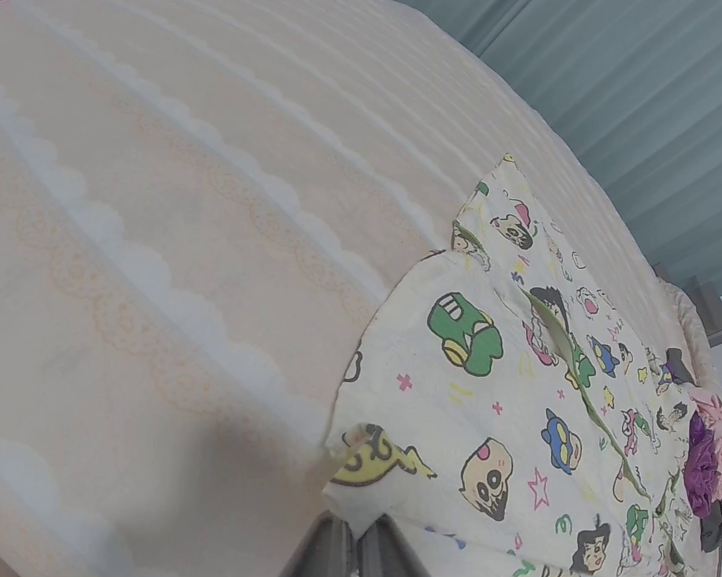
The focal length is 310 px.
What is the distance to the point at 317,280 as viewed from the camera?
144mm

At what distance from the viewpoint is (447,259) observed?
0.591 ft

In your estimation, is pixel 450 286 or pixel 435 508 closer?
pixel 435 508

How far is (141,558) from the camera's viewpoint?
0.190 feet

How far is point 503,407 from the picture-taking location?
150 mm

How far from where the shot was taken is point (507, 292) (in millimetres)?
215

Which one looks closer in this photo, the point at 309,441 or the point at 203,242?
the point at 309,441

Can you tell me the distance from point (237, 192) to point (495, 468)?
18.2 cm

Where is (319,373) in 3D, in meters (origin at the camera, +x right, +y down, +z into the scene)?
(-0.016, 0.033, 0.120)

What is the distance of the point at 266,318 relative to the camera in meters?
0.121

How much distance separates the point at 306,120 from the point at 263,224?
0.364 feet

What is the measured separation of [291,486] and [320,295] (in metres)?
0.080

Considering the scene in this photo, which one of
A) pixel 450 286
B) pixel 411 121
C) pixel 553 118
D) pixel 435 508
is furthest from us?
pixel 553 118

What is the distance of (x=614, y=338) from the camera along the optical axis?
302mm

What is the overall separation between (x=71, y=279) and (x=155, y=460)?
7.1 cm

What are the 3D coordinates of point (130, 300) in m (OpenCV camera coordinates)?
(-0.081, 0.001, 0.096)

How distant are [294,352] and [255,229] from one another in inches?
2.40

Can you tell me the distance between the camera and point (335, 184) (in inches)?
7.38

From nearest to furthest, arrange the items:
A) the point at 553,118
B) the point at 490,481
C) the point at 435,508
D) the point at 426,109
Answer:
the point at 435,508
the point at 490,481
the point at 426,109
the point at 553,118

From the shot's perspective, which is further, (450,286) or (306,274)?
(450,286)

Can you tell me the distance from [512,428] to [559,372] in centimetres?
7.8

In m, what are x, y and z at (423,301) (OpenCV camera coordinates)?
(0.031, 0.006, 0.155)

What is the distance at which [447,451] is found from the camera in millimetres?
119
